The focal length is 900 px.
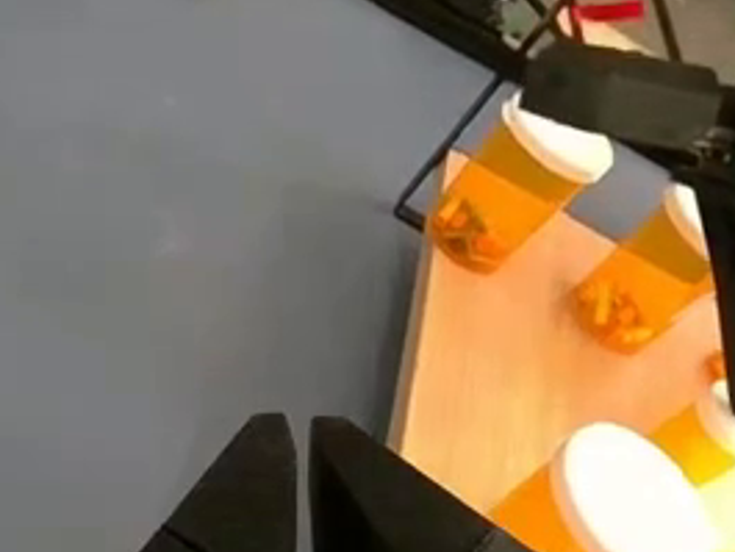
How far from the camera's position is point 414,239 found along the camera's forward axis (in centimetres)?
45.8

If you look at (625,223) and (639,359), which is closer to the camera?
(639,359)

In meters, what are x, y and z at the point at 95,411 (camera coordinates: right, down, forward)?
(-0.093, 0.047, 0.300)

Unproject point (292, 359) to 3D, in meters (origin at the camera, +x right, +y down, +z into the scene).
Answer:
(-0.031, 0.034, 0.364)

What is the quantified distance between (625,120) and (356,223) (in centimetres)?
20.9

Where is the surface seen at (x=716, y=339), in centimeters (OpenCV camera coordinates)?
(16.4, 3.1, 45.8)

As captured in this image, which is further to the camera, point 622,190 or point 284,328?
point 622,190

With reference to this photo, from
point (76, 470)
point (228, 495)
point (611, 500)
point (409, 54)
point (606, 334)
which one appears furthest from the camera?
point (409, 54)

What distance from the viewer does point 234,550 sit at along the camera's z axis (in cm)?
7.0

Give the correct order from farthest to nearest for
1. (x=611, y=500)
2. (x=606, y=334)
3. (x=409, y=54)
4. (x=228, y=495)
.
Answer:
(x=409, y=54) → (x=606, y=334) → (x=611, y=500) → (x=228, y=495)

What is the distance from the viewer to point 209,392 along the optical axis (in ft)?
1.087

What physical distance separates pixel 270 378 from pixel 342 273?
0.079 metres

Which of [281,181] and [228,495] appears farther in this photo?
[281,181]

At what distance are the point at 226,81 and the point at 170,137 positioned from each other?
0.209 feet

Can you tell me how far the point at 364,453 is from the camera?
9.5 centimetres

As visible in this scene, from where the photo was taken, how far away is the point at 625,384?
395 millimetres

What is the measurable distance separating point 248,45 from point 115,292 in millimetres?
205

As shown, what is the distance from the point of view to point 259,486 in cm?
8.3

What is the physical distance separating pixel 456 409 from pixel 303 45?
0.882 ft

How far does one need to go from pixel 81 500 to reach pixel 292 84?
0.280 m

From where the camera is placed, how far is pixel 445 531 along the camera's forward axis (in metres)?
0.077

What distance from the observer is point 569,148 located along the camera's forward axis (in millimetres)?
353

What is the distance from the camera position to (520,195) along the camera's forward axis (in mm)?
364
